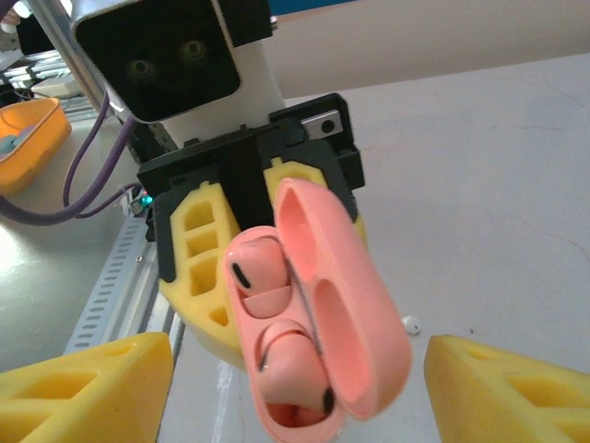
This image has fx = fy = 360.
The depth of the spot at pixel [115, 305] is 41.8 centimetres.
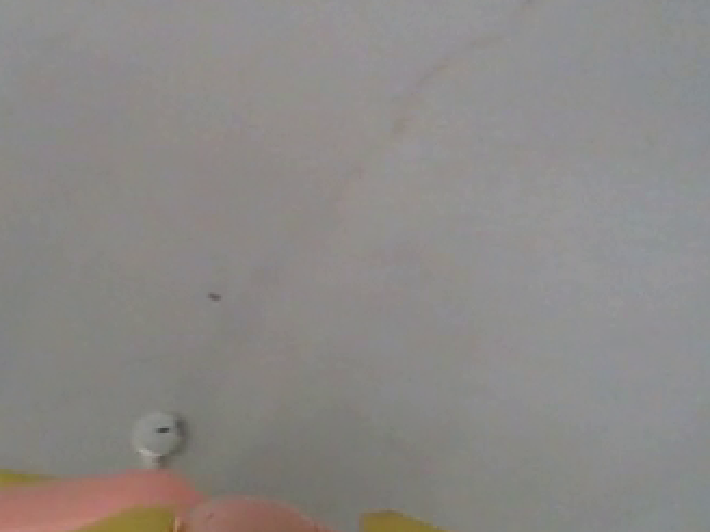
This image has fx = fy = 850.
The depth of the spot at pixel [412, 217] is 26.3 centimetres.
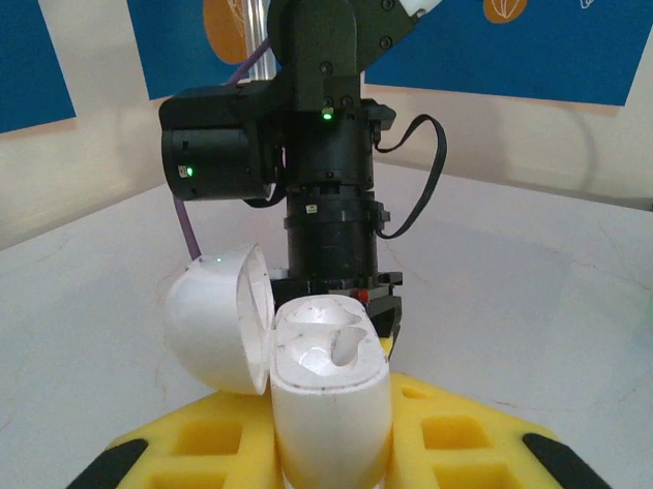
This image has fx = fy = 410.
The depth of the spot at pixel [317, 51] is 19.7 centimetres.
